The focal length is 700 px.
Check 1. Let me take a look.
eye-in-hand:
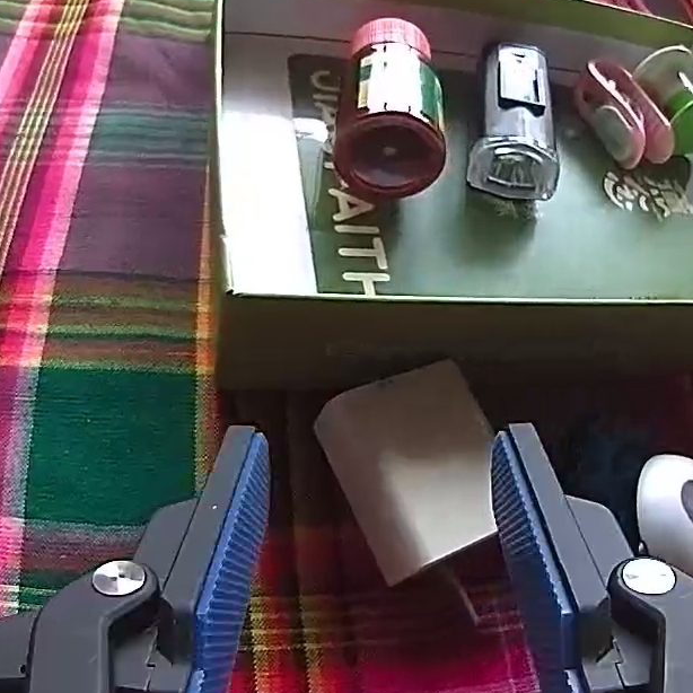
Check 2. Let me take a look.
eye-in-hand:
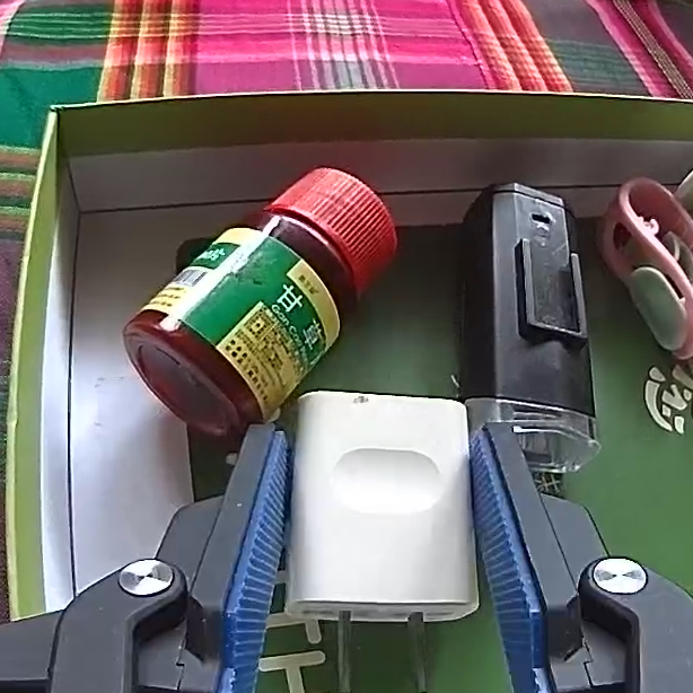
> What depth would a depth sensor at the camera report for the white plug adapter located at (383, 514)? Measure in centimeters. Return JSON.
{"result_cm": 11.3}
